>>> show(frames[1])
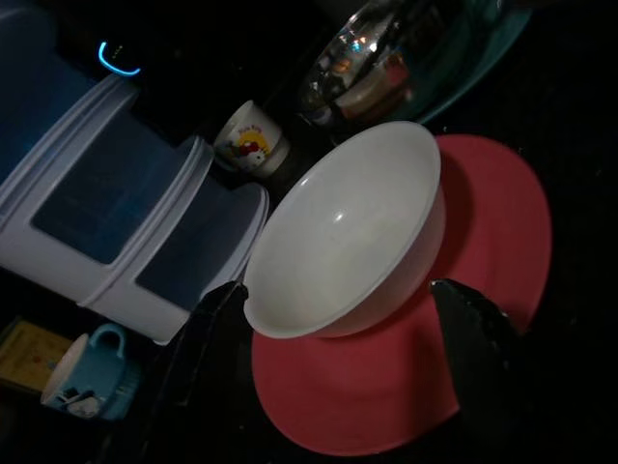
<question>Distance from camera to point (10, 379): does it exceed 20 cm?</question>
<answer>Yes</answer>
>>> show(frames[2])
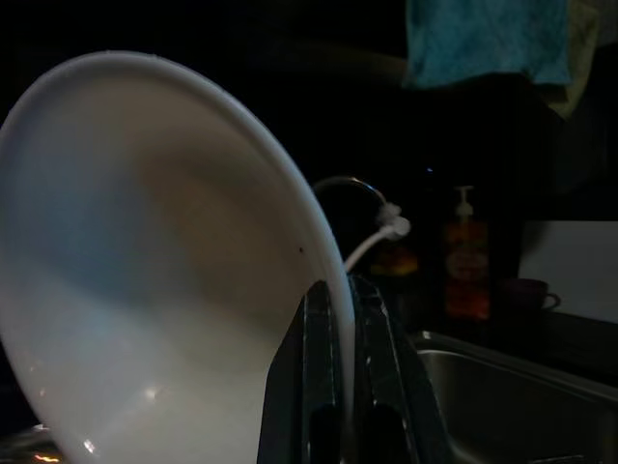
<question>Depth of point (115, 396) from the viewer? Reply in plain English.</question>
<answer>Point (115, 396) appears at a camera distance of 14.9 cm.</answer>
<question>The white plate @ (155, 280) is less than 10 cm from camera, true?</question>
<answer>No</answer>
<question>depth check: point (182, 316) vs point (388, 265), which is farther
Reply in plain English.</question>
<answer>Of point (182, 316) and point (388, 265), the one sitting further away is point (388, 265).</answer>
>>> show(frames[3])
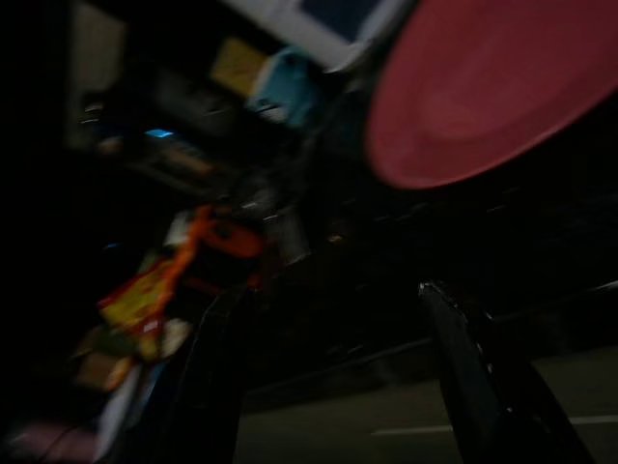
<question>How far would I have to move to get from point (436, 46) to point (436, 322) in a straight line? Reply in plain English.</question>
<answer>Taking depth into account, point (436, 46) and point (436, 322) are 28.9 cm apart.</answer>
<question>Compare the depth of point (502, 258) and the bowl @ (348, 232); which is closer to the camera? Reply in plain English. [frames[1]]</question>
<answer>Checking point (502, 258) against the bowl @ (348, 232), the one with less depth is point (502, 258).</answer>
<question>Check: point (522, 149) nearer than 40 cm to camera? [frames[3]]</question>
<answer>Yes</answer>
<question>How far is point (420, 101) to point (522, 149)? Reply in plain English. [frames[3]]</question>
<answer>The actual distance between point (420, 101) and point (522, 149) is close to 15.0 cm.</answer>
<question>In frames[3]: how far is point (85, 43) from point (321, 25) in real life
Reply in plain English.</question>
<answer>The estimated distance from point (85, 43) to point (321, 25) is 56.5 cm.</answer>
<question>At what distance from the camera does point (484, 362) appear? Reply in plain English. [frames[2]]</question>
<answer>Along the camera's viewing axis, point (484, 362) is 62.0 cm out.</answer>
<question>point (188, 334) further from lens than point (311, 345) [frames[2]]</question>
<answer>Yes</answer>
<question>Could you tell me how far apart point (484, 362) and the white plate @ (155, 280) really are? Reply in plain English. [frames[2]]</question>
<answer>Point (484, 362) and the white plate @ (155, 280) sit about 60.9 cm from each other.</answer>
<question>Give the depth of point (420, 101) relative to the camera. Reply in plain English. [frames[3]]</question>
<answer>The distance between the lens and point (420, 101) is 31.5 cm.</answer>
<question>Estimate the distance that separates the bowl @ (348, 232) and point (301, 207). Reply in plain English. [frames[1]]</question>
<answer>A string stretched from the bowl @ (348, 232) to point (301, 207) would measure 3.8 cm.</answer>
